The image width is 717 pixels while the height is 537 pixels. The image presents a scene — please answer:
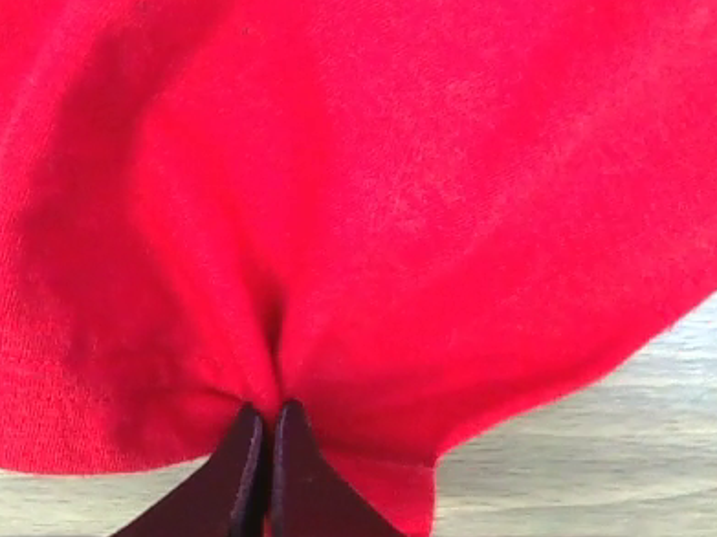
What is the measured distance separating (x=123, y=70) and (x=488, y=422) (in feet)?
0.313

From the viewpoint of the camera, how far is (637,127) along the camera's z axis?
125 millimetres

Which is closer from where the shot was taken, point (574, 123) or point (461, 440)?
point (574, 123)

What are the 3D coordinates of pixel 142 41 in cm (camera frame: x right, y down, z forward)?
(-3.5, -3.7, 11.6)

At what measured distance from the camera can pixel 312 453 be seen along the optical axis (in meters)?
0.111

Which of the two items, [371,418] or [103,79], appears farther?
[371,418]

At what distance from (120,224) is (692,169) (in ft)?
0.326

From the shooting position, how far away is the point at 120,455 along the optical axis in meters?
0.138

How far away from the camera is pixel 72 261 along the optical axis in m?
0.126

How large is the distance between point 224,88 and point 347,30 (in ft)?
0.074

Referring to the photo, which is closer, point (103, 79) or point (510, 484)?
point (103, 79)

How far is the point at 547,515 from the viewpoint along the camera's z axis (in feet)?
0.526

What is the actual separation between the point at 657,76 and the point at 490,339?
52mm

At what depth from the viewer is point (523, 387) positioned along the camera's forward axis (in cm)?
14.2

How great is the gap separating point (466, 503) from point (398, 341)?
50 mm

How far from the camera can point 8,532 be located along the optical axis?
0.163 m

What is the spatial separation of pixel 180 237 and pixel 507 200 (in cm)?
5.8

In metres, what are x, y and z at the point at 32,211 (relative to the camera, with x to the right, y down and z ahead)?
(-0.056, -0.010, 0.121)

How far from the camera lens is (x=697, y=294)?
0.447 feet

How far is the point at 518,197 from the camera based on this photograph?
12.8 cm

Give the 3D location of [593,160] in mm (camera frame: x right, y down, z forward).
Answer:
(39, -18, 126)
